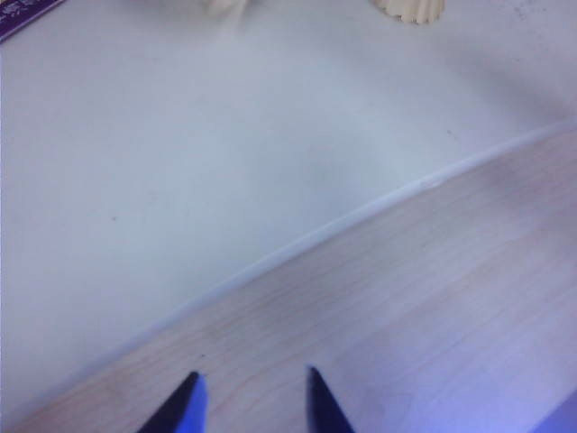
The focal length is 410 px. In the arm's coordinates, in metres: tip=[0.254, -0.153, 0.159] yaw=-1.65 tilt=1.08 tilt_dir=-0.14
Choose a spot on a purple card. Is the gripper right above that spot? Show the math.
Purple card: pixel (13, 23)
Where the gripper would land: (243, 427)
Error right in the image: about -0.164 m
Error up in the image: about 0.216 m
Image right, in the arm's axes = (cos(yaw), sin(yaw)) = (cos(-1.65), sin(-1.65)) = (-0.079, -0.997)
Image up, in the arm's axes = (-sin(yaw), cos(yaw)) = (0.997, -0.079)
Move = error right * image right + error up * image up = -0.164 * (-0.079, -0.997) + 0.216 * (0.997, -0.079) = (0.228, 0.146) m
Goal = tip + move = (0.254, -0.153) + (0.228, 0.146) = (0.482, -0.007) m
Distance to move = sqrt(0.228^2 + 0.146^2) = 0.271 m
Lined up (within 0.02 m)? 0.271 >= 0.02, so no
